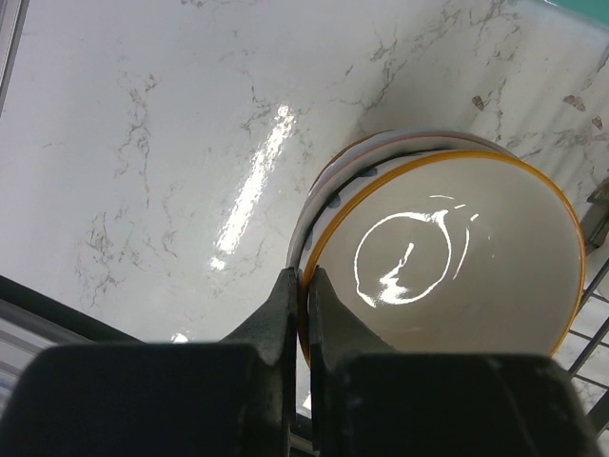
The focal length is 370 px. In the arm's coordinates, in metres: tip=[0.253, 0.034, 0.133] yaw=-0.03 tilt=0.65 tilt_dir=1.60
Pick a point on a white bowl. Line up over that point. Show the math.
White bowl: pixel (451, 249)
Where the gripper would land: (315, 216)
Gap right in the image ≈ 0.066 m
Gap up in the image ≈ 0.004 m
Image right, in the arm's axes = (cos(yaw), sin(yaw)) = (cos(-0.03), sin(-0.03)) = (1.000, -0.030)
Image up, in the arm's axes = (-sin(yaw), cos(yaw)) = (0.030, 1.000)
Move = gap right · image right + gap up · image up = 0.066 · (1.000, -0.030) + 0.004 · (0.030, 1.000) = (0.066, 0.002) m
New position = tip + move = (0.253, 0.034) + (0.066, 0.002) = (0.319, 0.036) m
Length of the move = √(0.066² + 0.002²) = 0.066 m
Lined up before the move (within 0.02 m)? 0.066 ≥ 0.02, so no
